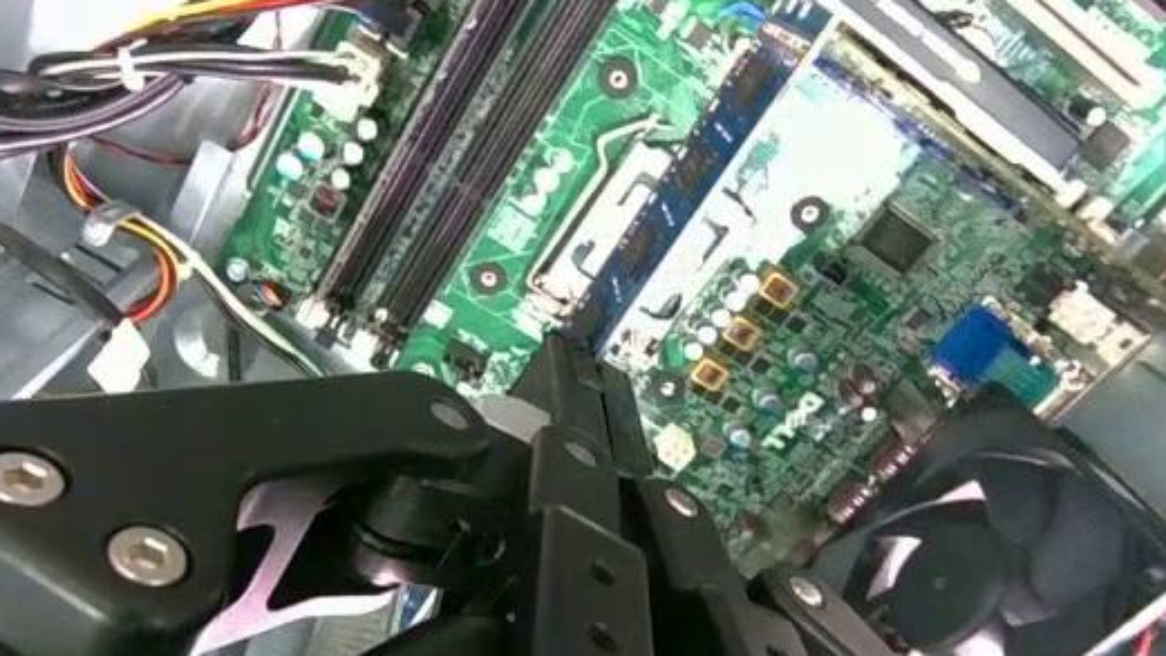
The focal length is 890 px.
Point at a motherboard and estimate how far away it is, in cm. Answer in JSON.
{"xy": [842, 180], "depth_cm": 27.8}
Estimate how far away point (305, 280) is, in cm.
30.4
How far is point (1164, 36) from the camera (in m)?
0.252
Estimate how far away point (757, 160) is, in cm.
27.5
